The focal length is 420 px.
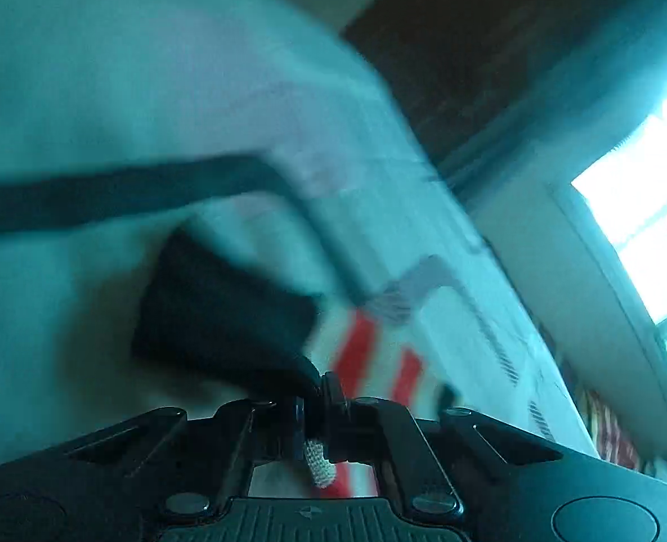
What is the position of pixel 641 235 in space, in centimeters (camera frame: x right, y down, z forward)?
(141.4, -16.9, 152.5)

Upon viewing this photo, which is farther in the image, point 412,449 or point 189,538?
point 412,449

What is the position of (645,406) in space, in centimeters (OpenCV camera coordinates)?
(151.5, 63.0, 151.7)

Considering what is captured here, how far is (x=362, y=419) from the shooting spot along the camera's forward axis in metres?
0.10

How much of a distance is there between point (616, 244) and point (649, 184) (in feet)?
1.07

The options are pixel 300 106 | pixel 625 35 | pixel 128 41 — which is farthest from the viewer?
pixel 625 35

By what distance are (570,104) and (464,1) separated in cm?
67.9

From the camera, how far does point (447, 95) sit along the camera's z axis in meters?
1.68

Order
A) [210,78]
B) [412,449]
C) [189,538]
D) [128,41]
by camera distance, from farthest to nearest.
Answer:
1. [210,78]
2. [128,41]
3. [412,449]
4. [189,538]

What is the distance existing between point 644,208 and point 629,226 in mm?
116

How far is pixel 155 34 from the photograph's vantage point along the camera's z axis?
0.17 metres

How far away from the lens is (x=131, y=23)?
0.509ft

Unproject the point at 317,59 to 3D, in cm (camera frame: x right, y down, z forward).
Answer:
(-1.1, -17.1, 30.8)

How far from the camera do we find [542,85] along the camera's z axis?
4.675 feet

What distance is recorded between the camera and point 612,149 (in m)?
1.43

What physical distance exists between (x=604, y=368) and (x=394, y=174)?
1.82 meters

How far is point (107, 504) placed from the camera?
0.169 ft

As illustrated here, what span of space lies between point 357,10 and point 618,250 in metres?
1.67

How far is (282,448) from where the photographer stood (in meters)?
0.10

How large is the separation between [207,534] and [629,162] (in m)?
2.01

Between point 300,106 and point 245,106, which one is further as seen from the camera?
point 300,106

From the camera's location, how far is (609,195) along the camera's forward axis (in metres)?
1.55

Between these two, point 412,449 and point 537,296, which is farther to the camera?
point 537,296
